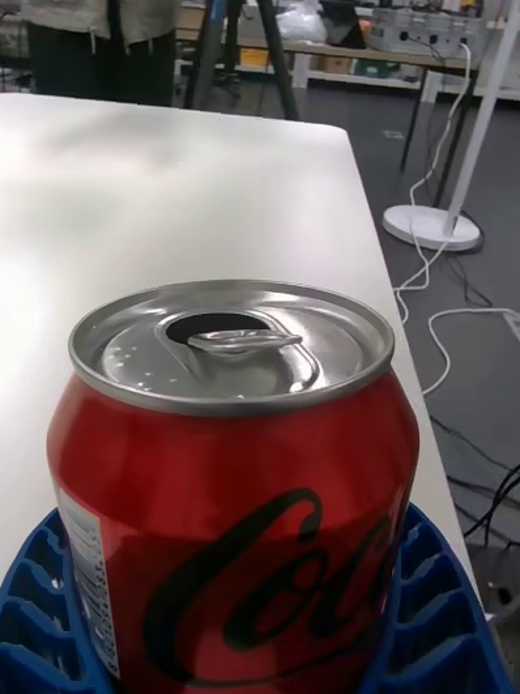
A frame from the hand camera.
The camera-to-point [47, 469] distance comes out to 22.4 centimeters.
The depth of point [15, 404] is 25.5 centimeters.
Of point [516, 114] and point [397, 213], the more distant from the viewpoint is point [516, 114].
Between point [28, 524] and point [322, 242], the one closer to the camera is point [28, 524].
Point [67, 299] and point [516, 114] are 586.5 centimeters apart.
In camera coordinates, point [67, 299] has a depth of 34.0 centimeters.
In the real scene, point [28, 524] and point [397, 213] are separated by 256.2 centimeters, point to point.
